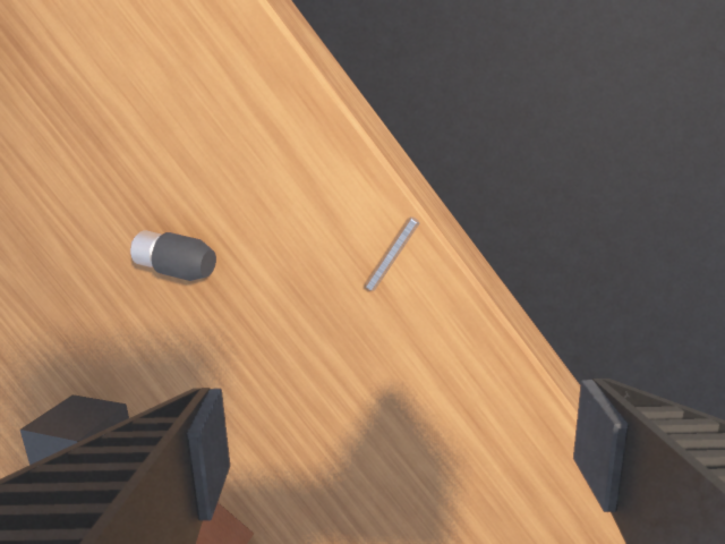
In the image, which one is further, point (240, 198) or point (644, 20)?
point (644, 20)

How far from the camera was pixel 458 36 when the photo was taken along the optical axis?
0.824 metres

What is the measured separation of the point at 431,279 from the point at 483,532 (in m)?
0.120

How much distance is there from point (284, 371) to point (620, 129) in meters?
0.713

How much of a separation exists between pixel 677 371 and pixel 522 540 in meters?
0.760

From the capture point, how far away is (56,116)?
25.3 cm

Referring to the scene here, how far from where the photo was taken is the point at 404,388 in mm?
240

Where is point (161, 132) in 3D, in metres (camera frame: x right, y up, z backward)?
(-0.085, 0.059, -0.238)

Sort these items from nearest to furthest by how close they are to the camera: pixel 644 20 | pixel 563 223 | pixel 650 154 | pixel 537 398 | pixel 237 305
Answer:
1. pixel 537 398
2. pixel 237 305
3. pixel 644 20
4. pixel 650 154
5. pixel 563 223

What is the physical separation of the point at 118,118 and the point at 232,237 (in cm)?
7.1

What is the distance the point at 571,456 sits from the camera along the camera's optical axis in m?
0.225

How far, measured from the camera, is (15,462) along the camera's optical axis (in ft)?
1.144

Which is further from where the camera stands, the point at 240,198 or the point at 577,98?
the point at 577,98

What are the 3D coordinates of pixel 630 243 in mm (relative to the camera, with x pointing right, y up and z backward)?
(400, 43, -839)

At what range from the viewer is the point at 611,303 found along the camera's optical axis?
876 mm

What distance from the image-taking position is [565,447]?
22.4 centimetres

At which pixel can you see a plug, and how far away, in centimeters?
(173, 255), 23.4 centimeters

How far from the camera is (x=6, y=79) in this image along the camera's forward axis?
0.255m
